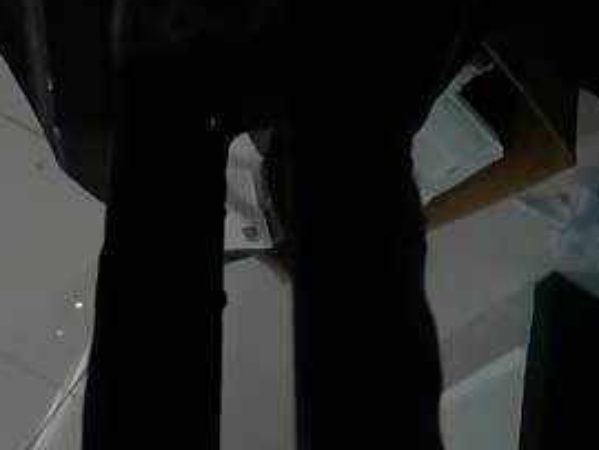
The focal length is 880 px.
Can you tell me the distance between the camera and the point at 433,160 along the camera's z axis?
2.577ft

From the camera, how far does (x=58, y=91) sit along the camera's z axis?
0.070 metres

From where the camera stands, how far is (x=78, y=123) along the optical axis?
71 millimetres

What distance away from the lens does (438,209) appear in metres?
0.825

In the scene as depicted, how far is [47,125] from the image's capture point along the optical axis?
7.1 centimetres
